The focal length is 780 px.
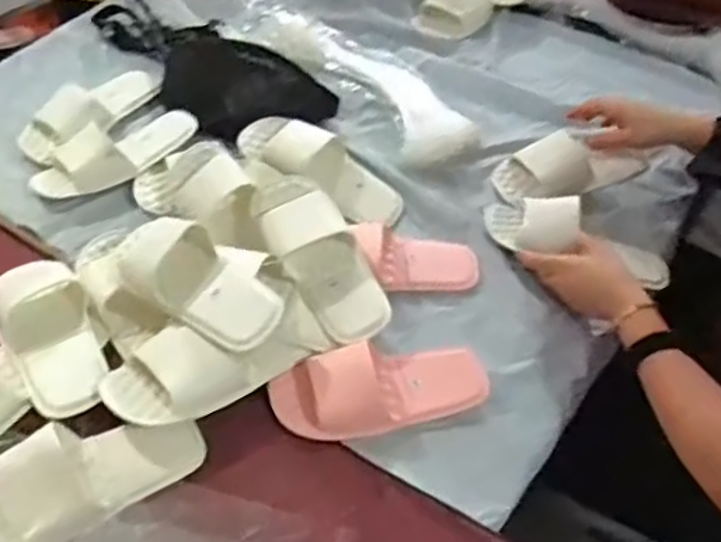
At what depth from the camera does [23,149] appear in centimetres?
101.8

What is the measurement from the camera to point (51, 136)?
101.7 centimetres

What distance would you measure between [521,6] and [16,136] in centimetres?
82.3

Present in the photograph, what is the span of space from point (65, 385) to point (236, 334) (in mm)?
189

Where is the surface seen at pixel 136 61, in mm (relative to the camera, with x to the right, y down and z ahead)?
(-342, -320, 1174)

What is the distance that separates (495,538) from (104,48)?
890 mm

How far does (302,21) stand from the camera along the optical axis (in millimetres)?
1148

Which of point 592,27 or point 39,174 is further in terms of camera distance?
point 592,27

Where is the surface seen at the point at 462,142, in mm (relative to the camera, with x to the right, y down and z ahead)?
(140, -178, 1092)

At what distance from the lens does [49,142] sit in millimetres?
1018

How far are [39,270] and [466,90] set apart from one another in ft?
2.084

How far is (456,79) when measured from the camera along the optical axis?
1133 mm

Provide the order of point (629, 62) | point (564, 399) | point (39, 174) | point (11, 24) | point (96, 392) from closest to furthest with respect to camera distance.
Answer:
point (96, 392), point (564, 399), point (39, 174), point (629, 62), point (11, 24)

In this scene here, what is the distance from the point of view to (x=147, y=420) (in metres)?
0.756

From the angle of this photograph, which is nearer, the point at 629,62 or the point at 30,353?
the point at 30,353

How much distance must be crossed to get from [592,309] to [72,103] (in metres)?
0.703

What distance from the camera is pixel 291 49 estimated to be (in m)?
1.161

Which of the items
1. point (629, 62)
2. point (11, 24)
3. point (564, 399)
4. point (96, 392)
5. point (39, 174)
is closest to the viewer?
point (96, 392)

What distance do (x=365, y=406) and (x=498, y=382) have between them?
0.512 ft

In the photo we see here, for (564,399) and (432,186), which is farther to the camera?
(432,186)

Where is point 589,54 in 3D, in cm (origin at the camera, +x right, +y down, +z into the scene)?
(36.2, -34.4, 125.7)

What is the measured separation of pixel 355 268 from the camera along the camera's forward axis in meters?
0.885

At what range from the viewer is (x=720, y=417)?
0.741 m
